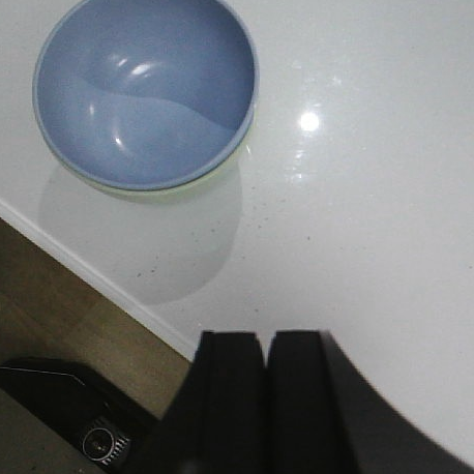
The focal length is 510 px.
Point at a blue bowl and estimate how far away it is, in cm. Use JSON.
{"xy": [143, 89], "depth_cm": 35.6}
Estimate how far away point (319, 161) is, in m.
0.365
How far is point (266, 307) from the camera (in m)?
0.328
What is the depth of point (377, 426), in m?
0.079
